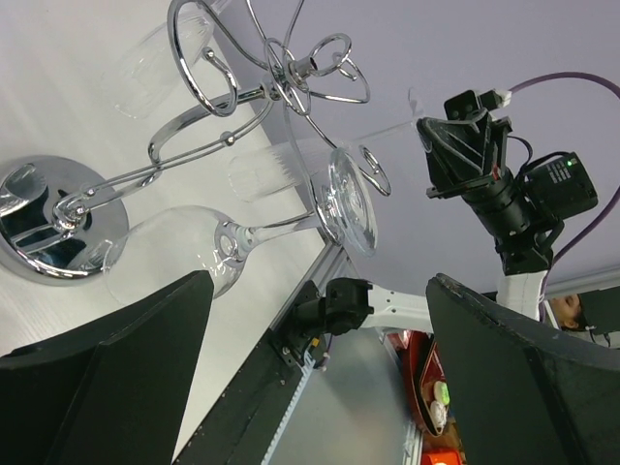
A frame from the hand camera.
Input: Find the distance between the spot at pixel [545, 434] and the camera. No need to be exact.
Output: Roughly 0.07 meters.
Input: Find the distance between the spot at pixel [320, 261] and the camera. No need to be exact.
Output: Roughly 0.87 meters.
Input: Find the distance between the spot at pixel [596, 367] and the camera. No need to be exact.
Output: Roughly 0.06 meters.
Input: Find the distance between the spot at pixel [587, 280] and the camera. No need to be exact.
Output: Roughly 0.82 meters.
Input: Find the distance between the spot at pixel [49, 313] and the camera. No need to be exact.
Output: Roughly 0.38 meters.
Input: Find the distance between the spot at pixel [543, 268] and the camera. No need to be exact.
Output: Roughly 0.47 meters.
